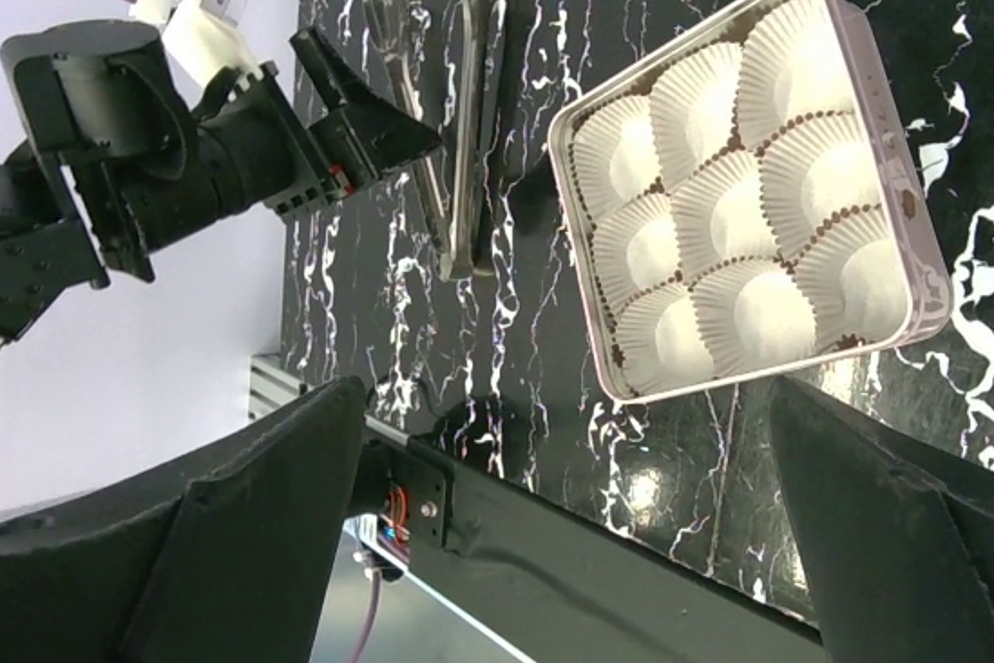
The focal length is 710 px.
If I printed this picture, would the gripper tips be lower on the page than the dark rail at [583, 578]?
no
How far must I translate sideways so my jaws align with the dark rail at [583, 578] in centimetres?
1.0 cm to the right
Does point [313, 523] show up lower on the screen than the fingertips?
yes
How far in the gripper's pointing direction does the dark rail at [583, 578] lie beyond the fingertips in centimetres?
8.8 cm
